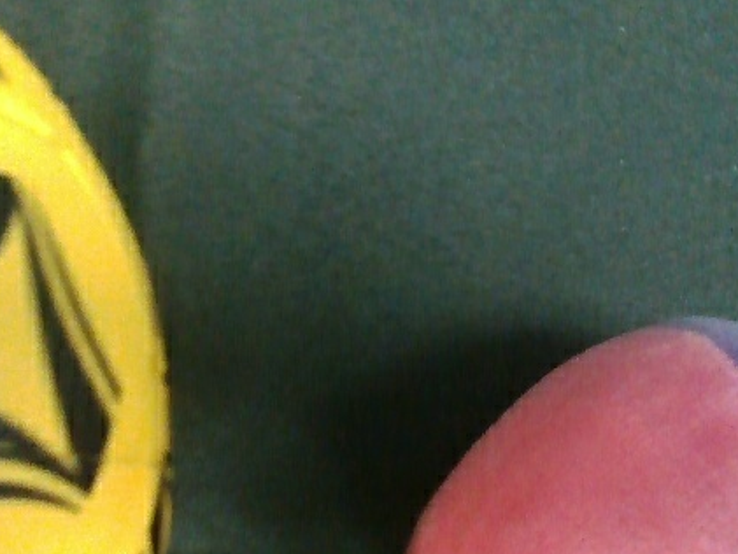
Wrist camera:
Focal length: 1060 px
### How far apart are the surface at (411, 83) and the surface at (384, 482) in real space, point to point (cm)? A rough figure will do. Answer in a sentence.
The distance separating the surface at (411, 83) and the surface at (384, 482) is roughly 8 cm.

### Estimate, in the real 3D scene, the distance from the surface at (714, 439) to the surface at (479, 446). Measure in cm. A rough figure will do. Answer in a sentence.
The actual distance between the surface at (714, 439) and the surface at (479, 446) is close to 4 cm.

### Please report the distance between the lens and the surface at (384, 482). Measure in cm. A rough figure will do. Answer in a sentence.
The surface at (384, 482) appears at a camera distance of 22 cm.

### Estimate how far from the lens the surface at (454, 451) is. Measure in cm. A rough figure will do. Answer in a sentence.
The distance from the camera to the surface at (454, 451) is 22 cm.

### Measure the surface at (695, 135) to the surface at (454, 451), straight line. Measure in cm. A rough figure will do. Answer in a sentence.
Taking depth into account, the surface at (695, 135) and the surface at (454, 451) are 8 cm apart.

### distance camera the surface at (407, 190)
Measure in cm. A rough figure will do. Answer in a sentence.
From the viewpoint of this photo, the surface at (407, 190) is 22 cm away.

